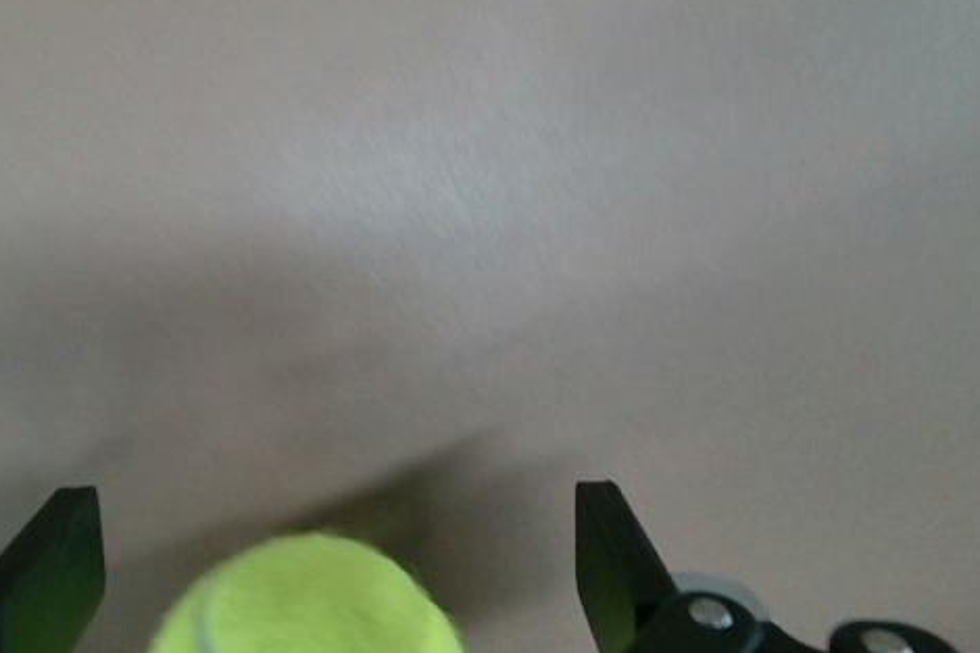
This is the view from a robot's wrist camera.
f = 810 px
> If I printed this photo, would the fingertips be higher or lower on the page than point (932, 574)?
higher
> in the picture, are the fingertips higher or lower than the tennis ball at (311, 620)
higher
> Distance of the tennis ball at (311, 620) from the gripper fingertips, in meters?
0.022 meters
